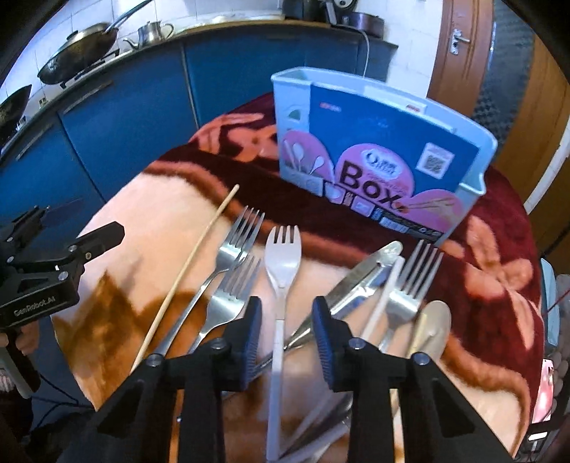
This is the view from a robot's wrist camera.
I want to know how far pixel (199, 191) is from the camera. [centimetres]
It's 21.0 cm away.
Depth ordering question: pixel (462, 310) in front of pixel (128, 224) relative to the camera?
Yes.
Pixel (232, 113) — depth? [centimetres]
Maybe 32.4 cm.
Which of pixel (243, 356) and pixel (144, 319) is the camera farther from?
My answer is pixel (144, 319).
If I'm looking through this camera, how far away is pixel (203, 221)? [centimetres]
Pixel (203, 221) sits about 18.7 cm away.
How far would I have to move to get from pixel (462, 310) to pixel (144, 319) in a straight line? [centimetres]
Around 25.6 cm.
